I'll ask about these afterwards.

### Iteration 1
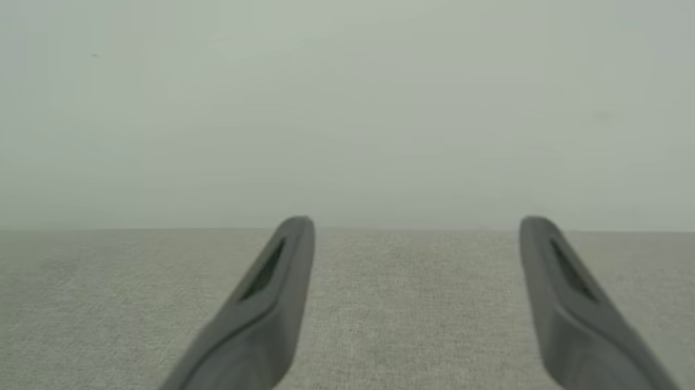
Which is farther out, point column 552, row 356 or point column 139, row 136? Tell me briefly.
Point column 139, row 136 lies farther out.
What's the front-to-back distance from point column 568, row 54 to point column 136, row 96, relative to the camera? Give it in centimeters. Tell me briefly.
14.9 centimetres farther.
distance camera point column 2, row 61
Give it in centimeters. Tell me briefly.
75.1 centimetres or so.
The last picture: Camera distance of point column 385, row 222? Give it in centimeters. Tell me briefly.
About 71.1 centimetres.

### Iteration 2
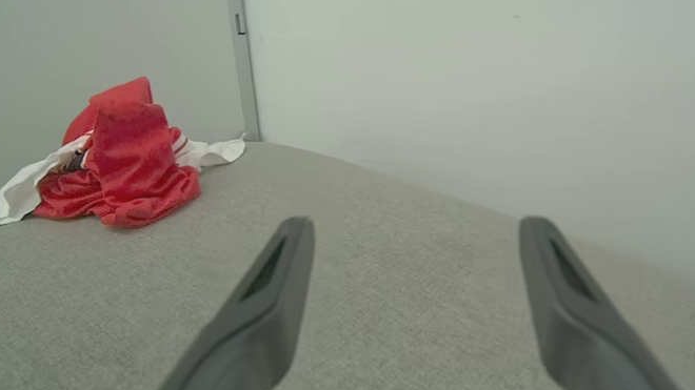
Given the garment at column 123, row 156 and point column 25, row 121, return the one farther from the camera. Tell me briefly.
Point column 25, row 121 sits farther back.
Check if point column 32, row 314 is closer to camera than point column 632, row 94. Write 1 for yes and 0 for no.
1
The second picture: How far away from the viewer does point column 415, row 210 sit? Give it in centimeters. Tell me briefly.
Estimated at 47.7 centimetres.
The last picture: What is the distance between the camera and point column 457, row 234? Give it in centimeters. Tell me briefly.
42.8 centimetres, roughly.

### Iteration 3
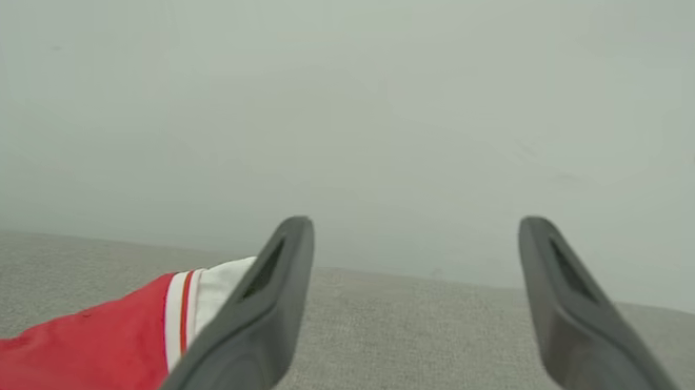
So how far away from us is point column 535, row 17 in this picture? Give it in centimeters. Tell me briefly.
Its depth is about 55.4 centimetres.
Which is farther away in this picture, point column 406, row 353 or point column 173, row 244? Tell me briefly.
The more distant is point column 173, row 244.
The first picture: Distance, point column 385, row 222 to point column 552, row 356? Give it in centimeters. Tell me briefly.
roughly 63.2 centimetres
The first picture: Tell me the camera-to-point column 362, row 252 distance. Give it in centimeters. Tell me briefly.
Somewhere near 45.4 centimetres.
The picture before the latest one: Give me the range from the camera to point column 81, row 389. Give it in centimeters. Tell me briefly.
Roughly 28.8 centimetres from the viewpoint.
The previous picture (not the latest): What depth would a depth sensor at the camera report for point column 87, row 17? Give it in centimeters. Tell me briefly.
Maybe 80.4 centimetres.
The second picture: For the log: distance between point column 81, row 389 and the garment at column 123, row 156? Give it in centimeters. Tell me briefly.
22.0 centimetres
